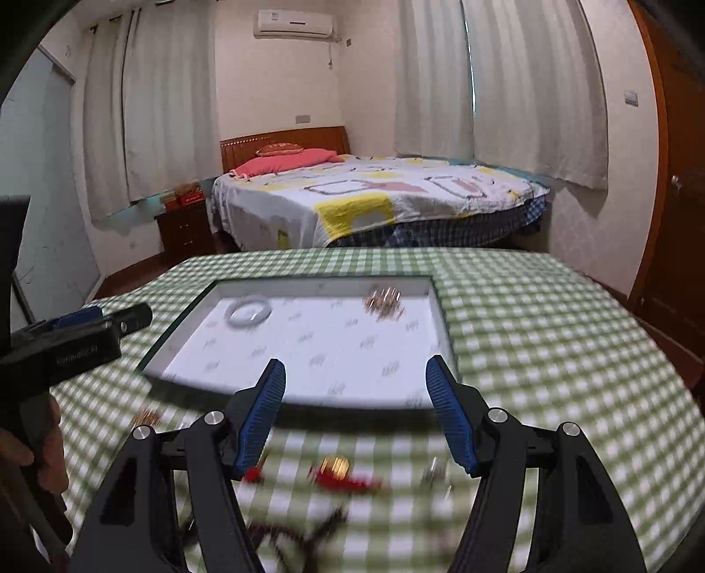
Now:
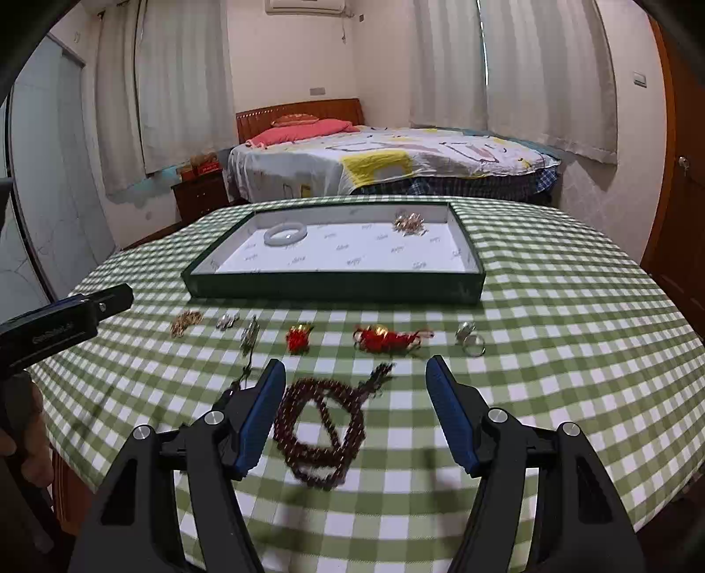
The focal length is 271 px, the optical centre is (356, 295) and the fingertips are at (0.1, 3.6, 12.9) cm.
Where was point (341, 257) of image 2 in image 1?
[304, 353]
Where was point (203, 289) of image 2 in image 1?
[160, 386]
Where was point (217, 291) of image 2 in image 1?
[176, 387]
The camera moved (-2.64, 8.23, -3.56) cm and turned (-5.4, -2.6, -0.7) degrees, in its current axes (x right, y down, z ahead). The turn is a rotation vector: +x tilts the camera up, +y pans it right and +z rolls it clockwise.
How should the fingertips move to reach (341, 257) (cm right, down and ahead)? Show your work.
Same point in image 1: (304, 353)
Lens distortion: small
With the camera's turn undone = (304, 353) rotated by (5.4, 2.6, 0.7) degrees = (317, 326)
Shift in y = 326 - 257 = 69 px
Pixels from centre = 326 - 295 = 31 px
Depth = (focal length × move down - pixels from centre × move ahead) / shift = (271 × 8.23 - 31 × (-3.56)) / 69 = (2230.33 - (-110.36)) / 69 = 2340.69 / 69 = 33.9 cm
Right of the camera = (x - centre x) × depth / focal length = (341 - 356) × 33.9 / 271 = -1.9 cm
Down from the camera = (y - centre y) × depth / focal length = (257 - 295) × 33.9 / 271 = -4.8 cm
Offset = (right, down, depth) - fingertips = (-1.9, -4.8, 33.9) - (0.1, 3.6, 12.9) = (-2.0, -8.4, 21.0) cm
If I closed now, would that point be between the fingertips? no
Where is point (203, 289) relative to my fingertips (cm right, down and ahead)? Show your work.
Same point in image 1: (160, 386)
Lens distortion: too large to triangulate
Depth ≈ 27.9 cm
Right of the camera ≈ -17.8 cm
Down from the camera ≈ -0.6 cm
Offset = (right, down, depth) - fingertips = (-17.8, -0.6, 27.9) - (0.1, 3.6, 12.9) = (-17.9, -4.2, 15.0) cm
If I closed now, would that point be between the fingertips? no
